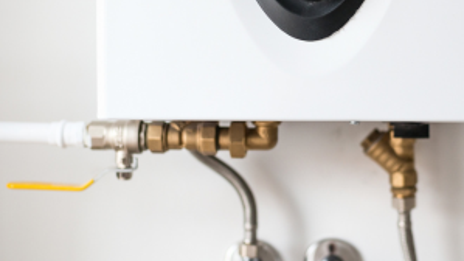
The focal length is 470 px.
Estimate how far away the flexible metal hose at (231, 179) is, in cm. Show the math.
Edges: (195, 150), (250, 244)
True size: about 14.3 cm
Apparent size = sqrt((250 - 195)^2 + (244 - 150)^2) = 109 px
Depth = focal length * true size / apparent size = 470 * 14.3 / 109 = 61.7 cm
